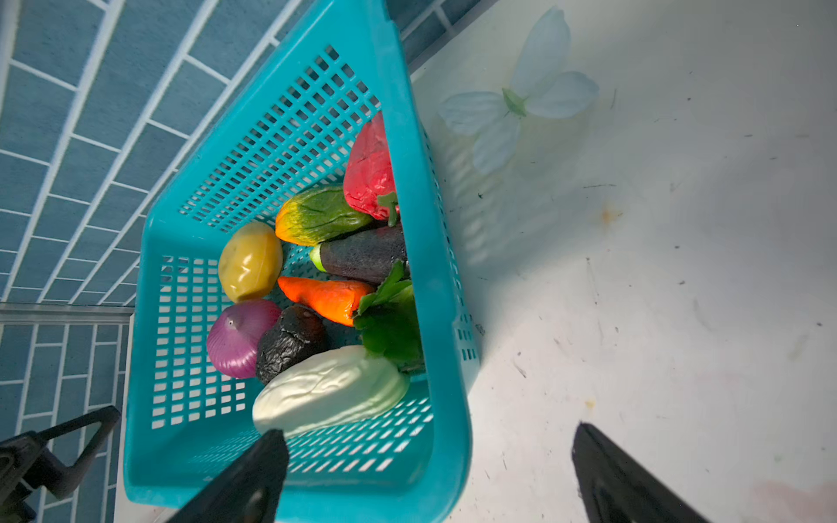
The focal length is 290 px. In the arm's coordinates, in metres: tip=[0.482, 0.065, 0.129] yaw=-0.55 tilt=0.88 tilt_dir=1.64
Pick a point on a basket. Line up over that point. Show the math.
Basket: pixel (382, 469)
Going straight down, the gripper lands at: (440, 434)
Error right in the picture ≈ -0.038 m
Error up in the picture ≈ -0.022 m
Picture right, in the arm's axes = (cos(yaw), sin(yaw)) = (cos(-0.55), sin(-0.55)) = (0.853, -0.523)
Picture up, in the arm's axes = (-sin(yaw), cos(yaw)) = (0.523, 0.853)
Move = error right · picture right + error up · picture up = -0.038 · (0.853, -0.523) + (-0.022) · (0.523, 0.853) = (-0.044, 0.001) m
Target = tip + move = (0.482, 0.065) + (-0.044, 0.001) = (0.438, 0.066) m
Distance to move = √((-0.044)² + 0.001²) = 0.044 m
Lined up before moving (within 0.02 m)? 0.044 ≥ 0.02, so no
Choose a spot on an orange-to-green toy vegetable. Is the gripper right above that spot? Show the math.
Orange-to-green toy vegetable: pixel (332, 298)
Going straight down, the gripper lands at: (440, 434)
Error right in the picture ≈ -0.128 m
Error up in the picture ≈ 0.060 m
Picture right, in the arm's axes = (cos(yaw), sin(yaw)) = (cos(-0.55), sin(-0.55)) = (0.853, -0.523)
Picture up, in the arm's axes = (-sin(yaw), cos(yaw)) = (0.523, 0.853)
Move = error right · picture right + error up · picture up = -0.128 · (0.853, -0.523) + 0.060 · (0.523, 0.853) = (-0.078, 0.118) m
Target = tip + move = (0.482, 0.065) + (-0.078, 0.118) = (0.404, 0.183) m
Distance to move = √((-0.078)² + 0.118²) = 0.141 m
Lined up (within 0.02 m)? 0.141 ≥ 0.02, so no
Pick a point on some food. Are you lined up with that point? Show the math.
Food: pixel (344, 385)
Going straight down, the gripper lands at: (440, 434)
Error right in the picture ≈ -0.095 m
Error up in the picture ≈ 0.004 m
Picture right, in the arm's axes = (cos(yaw), sin(yaw)) = (cos(-0.55), sin(-0.55)) = (0.853, -0.523)
Picture up, in the arm's axes = (-sin(yaw), cos(yaw)) = (0.523, 0.853)
Move = error right · picture right + error up · picture up = -0.095 · (0.853, -0.523) + 0.004 · (0.523, 0.853) = (-0.079, 0.053) m
Target = tip + move = (0.482, 0.065) + (-0.079, 0.053) = (0.403, 0.118) m
Distance to move = √((-0.079)² + 0.053²) = 0.095 m
Lined up (within 0.02 m)? 0.095 ≥ 0.02, so no
